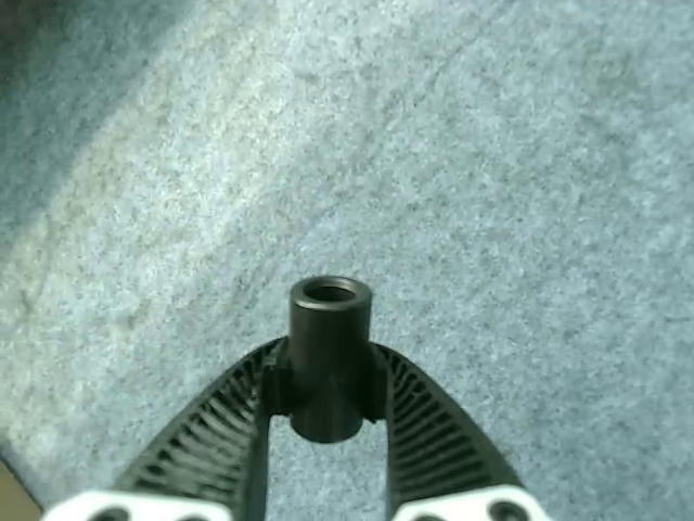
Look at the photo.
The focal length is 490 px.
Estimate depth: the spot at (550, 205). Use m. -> 0.164 m
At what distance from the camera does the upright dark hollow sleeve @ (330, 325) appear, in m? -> 0.106 m
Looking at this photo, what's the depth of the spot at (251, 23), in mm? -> 225 mm
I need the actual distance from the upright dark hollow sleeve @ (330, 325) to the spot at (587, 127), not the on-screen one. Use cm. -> 11.8 cm
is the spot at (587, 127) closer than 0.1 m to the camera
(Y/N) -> N
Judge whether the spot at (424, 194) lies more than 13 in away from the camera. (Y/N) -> N
